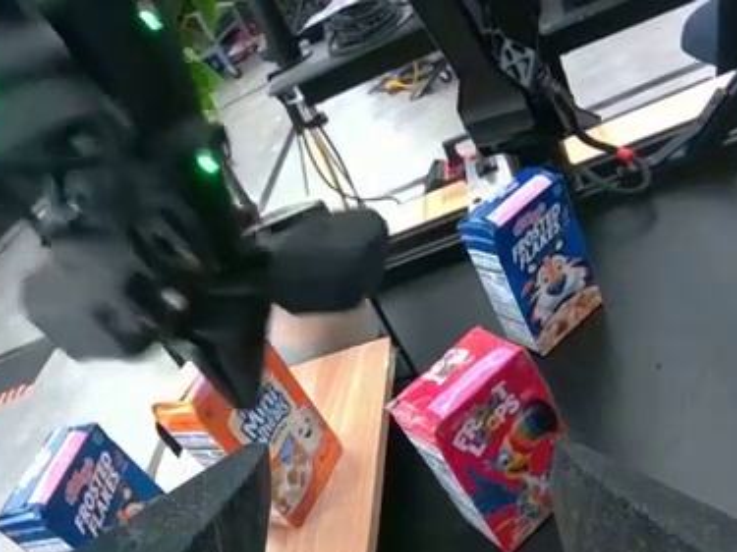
Depth-wise, along the approach, the red box at (474, 411) lies in front of the fingers by 212 mm.
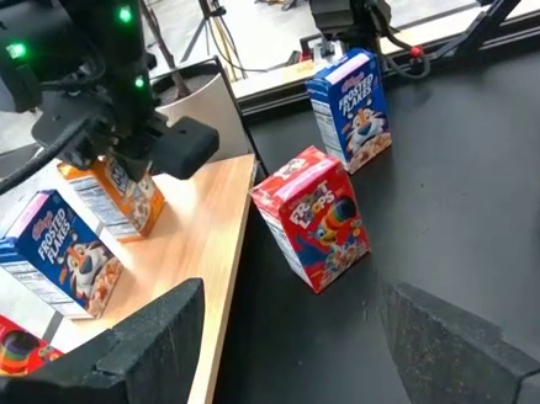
Depth-wise, along the approach, the red box at (305, 197) lies in front of the fingers by 220 mm.
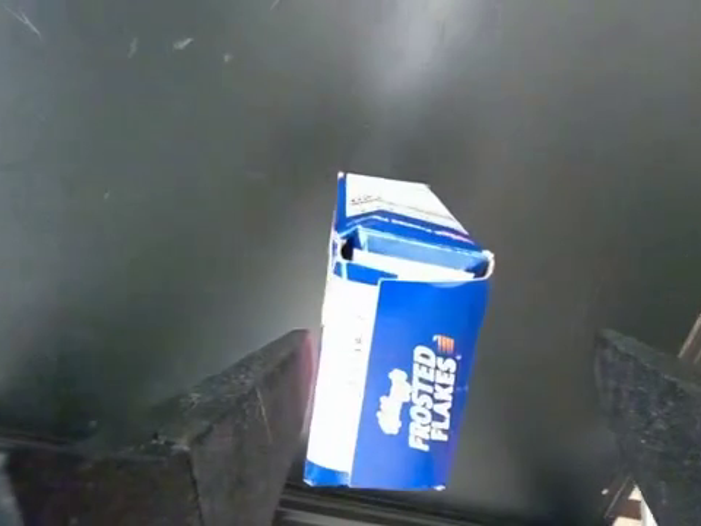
Depth-wise, along the approach, the box at (409, 272) lies in front of the fingers by 9 mm.
